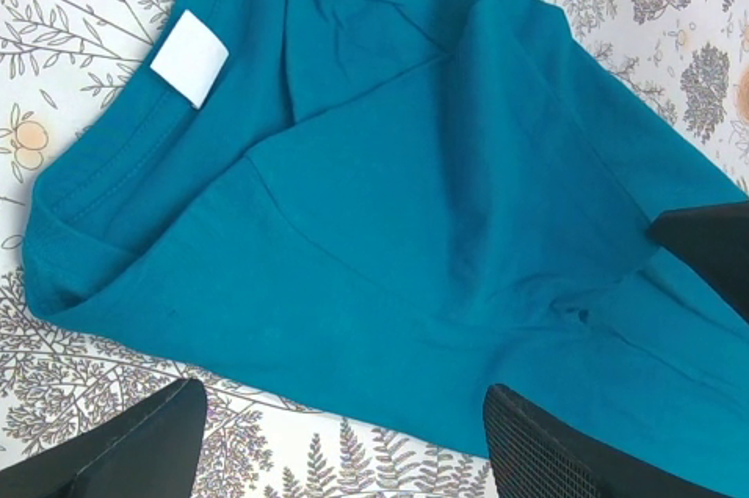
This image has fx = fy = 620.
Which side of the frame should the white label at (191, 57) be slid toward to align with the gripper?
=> Right.
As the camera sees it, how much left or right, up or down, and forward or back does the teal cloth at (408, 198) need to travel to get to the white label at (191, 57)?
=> Left by 8.6 centimetres, up by 4.0 centimetres, back by 6.1 centimetres.
